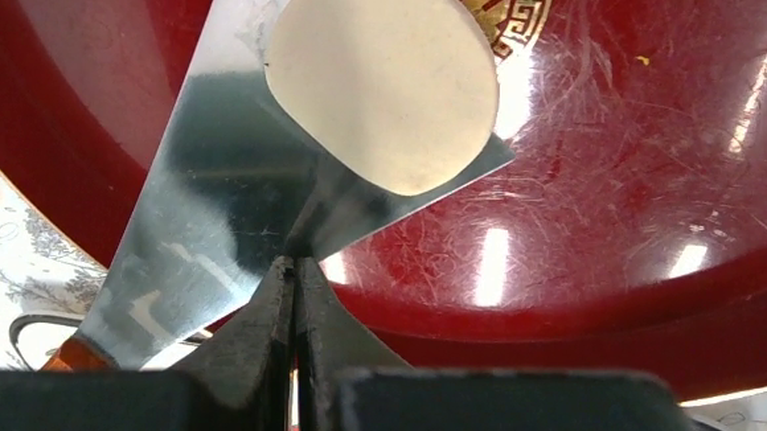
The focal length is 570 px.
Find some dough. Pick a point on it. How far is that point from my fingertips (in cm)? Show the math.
Where the fingertips would meet: at (295, 267), depth ≈ 14.9 cm
Dough: at (381, 64), depth ≈ 10.4 cm
Ahead = object depth − fingertip depth = 10.4 − 14.9 = -4.5 cm
Right of the fingertips ≈ 1.6 cm
Down from the fingertips ≈ -4.3 cm
Distance = √(ahead² + right² + down²) = √((-4.5)² + 1.6² + (-4.3)²) = 6.4 cm
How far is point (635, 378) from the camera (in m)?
0.034
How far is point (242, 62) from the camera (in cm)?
11.8
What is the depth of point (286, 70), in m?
0.111
